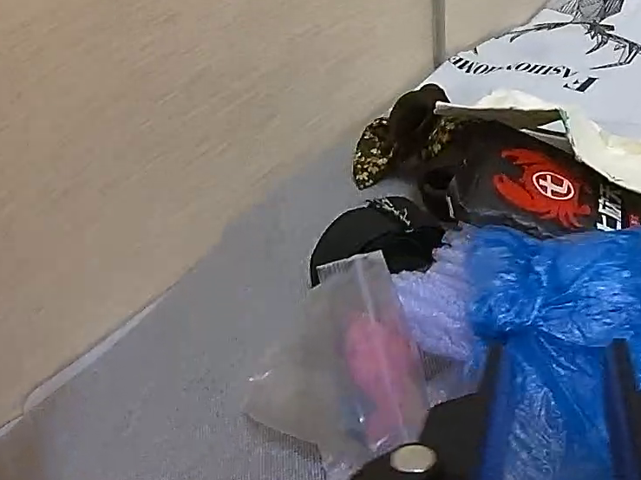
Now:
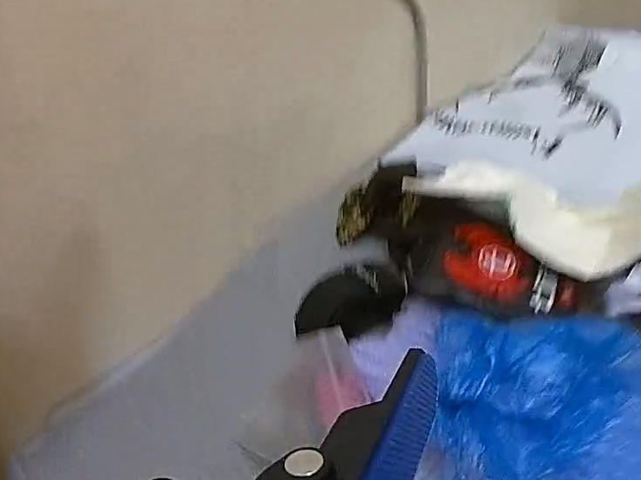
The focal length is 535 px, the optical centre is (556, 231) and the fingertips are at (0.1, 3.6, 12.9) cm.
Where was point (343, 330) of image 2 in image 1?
[385, 259]
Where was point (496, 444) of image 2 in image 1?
[558, 382]
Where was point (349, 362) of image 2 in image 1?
[391, 302]
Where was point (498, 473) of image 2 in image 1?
[564, 420]
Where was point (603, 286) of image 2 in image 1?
out of view
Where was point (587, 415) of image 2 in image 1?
out of view
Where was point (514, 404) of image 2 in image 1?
[576, 332]
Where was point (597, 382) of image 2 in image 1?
out of view
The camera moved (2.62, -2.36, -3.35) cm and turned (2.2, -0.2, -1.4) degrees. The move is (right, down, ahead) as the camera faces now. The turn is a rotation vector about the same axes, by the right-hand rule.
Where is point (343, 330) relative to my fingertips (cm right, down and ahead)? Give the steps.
Match in image 1: (385, 259)
Lens distortion: too large to triangulate
Depth by eye ~ 23.3 cm
Right of the camera ~ -10.0 cm
Down from the camera ~ 4.7 cm
Offset = (right, down, depth) - fingertips = (-10.0, 4.7, 23.3) - (0.1, 3.6, 12.9) = (-10.1, 1.1, 10.4) cm
If I closed now, would that point be between the fingertips? no
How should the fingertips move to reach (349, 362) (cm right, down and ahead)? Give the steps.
Match in image 1: (391, 302)
Lens distortion: too large to triangulate
Depth by eye ~ 16.8 cm
Right of the camera ~ -7.1 cm
Down from the camera ~ 4.5 cm
Offset = (right, down, depth) - fingertips = (-7.1, 4.5, 16.8) - (0.1, 3.6, 12.9) = (-7.2, 0.9, 3.9) cm
If I closed now, would that point be between the fingertips? no
